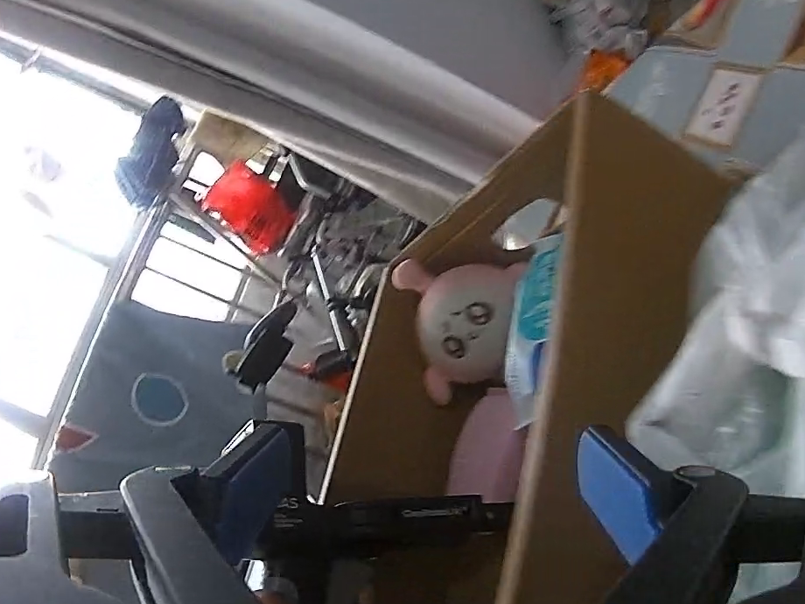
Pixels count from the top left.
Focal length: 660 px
**Would you say the red basket seen at (243, 199) is closer to the viewer than the cardboard box seen at (641, 202), or farther from the viewer?
Options: farther | closer**
farther

**The cardboard box seen at (641, 202) is the destination. Which way should the red basket seen at (243, 199) be pushed: left or right?
Options: right | left**
right

**With the gripper fingers opening to 40 centimetres, is the red basket seen at (243, 199) too wide to fit between them?
Options: Yes | No**
No

